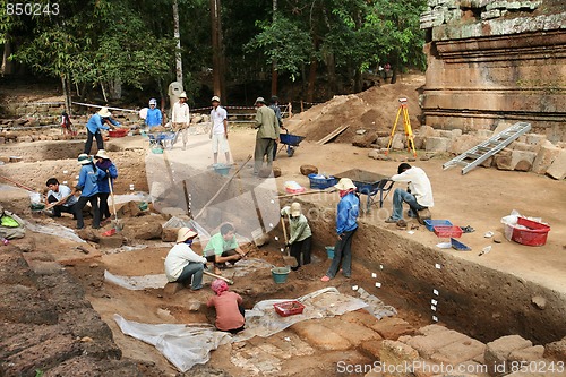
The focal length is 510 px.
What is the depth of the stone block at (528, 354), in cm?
390.4
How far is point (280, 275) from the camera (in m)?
7.238
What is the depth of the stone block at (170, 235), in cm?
910.9
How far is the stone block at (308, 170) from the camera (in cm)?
976.6
